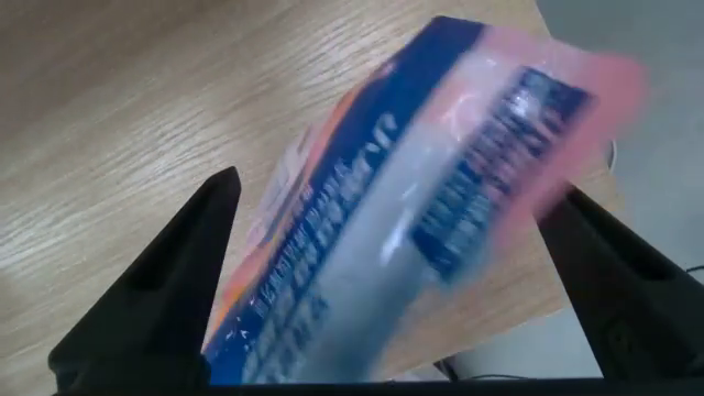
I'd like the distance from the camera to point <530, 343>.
About 42.1 in
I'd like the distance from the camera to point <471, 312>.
About 9.8 in
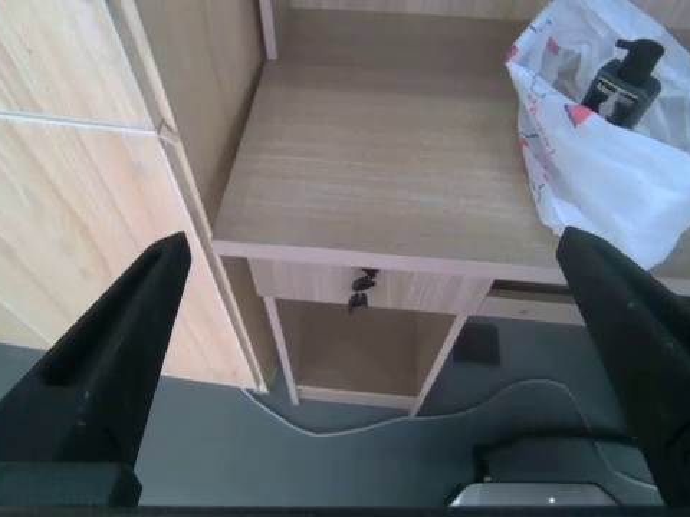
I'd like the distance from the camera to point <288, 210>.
About 21.2 in
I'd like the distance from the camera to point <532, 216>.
About 21.4 in
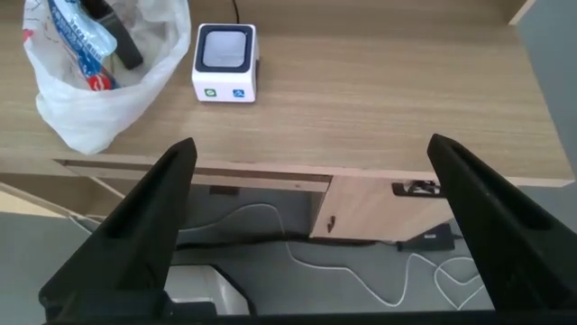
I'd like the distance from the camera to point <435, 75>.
About 21.1 in
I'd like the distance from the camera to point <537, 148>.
About 18.9 in
